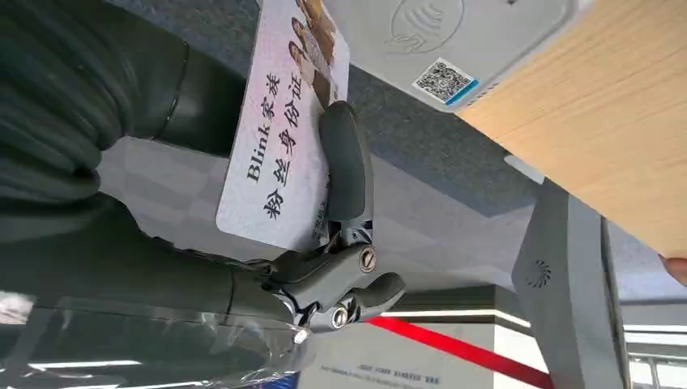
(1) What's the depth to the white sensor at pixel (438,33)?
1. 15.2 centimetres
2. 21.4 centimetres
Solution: 1
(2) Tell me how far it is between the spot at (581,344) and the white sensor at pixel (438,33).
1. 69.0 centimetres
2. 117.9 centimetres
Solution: 2
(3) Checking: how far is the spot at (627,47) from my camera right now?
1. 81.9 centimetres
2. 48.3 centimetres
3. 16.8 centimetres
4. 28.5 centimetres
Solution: 3
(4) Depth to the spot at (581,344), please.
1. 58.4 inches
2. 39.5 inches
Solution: 2
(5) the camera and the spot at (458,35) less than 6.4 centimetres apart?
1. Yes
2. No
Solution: 2
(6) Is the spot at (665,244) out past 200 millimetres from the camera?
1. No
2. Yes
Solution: 2
